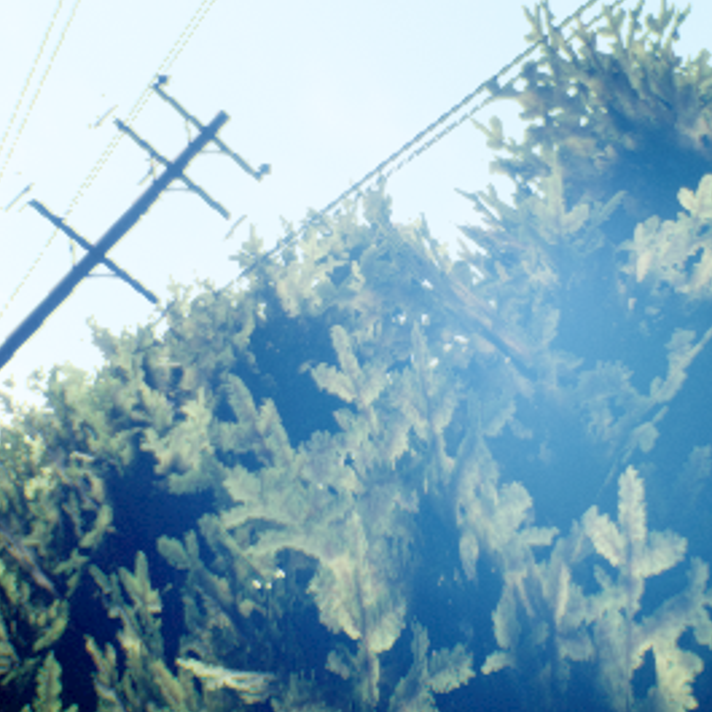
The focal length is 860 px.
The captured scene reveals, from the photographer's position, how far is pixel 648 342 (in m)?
3.46

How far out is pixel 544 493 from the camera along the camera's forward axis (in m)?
3.22

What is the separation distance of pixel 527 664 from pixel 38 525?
21.8 feet

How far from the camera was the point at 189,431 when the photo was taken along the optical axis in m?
7.70

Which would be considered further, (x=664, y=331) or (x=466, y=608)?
(x=664, y=331)

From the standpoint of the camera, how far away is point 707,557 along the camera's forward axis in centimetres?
340

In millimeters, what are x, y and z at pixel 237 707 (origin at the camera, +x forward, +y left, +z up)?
(3137, 385, -1173)

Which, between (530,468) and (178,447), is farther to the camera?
(178,447)

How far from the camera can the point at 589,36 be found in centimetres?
411

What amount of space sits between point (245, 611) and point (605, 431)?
1.38 metres

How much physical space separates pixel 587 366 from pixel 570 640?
1448 mm

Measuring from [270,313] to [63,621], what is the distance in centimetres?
358

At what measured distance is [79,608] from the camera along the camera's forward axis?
24.3ft

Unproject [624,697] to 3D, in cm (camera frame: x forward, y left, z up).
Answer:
(240, -73, -90)

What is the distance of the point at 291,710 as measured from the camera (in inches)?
88.1

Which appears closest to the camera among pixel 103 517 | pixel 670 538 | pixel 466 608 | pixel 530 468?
pixel 670 538

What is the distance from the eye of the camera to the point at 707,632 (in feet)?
6.97

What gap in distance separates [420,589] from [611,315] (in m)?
1.48

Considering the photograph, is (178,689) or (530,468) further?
(530,468)

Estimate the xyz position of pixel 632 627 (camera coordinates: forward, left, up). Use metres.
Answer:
(2.26, -0.72, -0.68)

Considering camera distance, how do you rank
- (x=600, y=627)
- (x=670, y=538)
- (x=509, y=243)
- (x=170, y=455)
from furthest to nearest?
1. (x=170, y=455)
2. (x=509, y=243)
3. (x=600, y=627)
4. (x=670, y=538)

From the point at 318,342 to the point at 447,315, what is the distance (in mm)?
5032

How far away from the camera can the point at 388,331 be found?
4.07m
